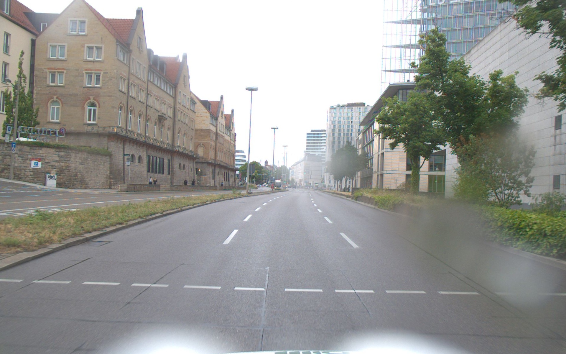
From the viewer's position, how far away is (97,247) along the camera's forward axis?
9.73m

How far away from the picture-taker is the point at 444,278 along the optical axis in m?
7.50

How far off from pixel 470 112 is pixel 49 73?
159ft

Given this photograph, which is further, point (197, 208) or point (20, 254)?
point (197, 208)

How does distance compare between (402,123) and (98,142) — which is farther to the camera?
(98,142)

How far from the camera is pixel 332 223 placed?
16.5 metres

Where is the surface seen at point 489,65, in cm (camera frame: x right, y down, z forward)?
(1521, -781, 3589)

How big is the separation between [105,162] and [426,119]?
34.9 metres

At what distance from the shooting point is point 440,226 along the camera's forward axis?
15118 millimetres

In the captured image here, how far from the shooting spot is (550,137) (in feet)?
86.4

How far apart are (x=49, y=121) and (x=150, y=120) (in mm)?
14552

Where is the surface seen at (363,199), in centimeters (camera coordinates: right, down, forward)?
(558, 176, 3477)

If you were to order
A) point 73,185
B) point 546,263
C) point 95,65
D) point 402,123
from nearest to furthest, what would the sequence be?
point 546,263, point 402,123, point 73,185, point 95,65

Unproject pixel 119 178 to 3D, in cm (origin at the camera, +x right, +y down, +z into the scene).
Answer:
(-1963, 47, 5549)

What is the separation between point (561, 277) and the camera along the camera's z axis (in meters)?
7.69

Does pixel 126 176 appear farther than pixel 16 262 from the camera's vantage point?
Yes

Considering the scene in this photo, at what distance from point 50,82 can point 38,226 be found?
50.3 meters

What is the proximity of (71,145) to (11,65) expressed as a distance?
393 inches

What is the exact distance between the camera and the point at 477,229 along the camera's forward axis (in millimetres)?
12190

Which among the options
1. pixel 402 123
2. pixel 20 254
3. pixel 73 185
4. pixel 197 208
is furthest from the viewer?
pixel 73 185

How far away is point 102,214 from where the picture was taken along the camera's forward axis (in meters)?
15.5

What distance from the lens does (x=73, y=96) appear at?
54.5m

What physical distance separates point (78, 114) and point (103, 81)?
4630 millimetres
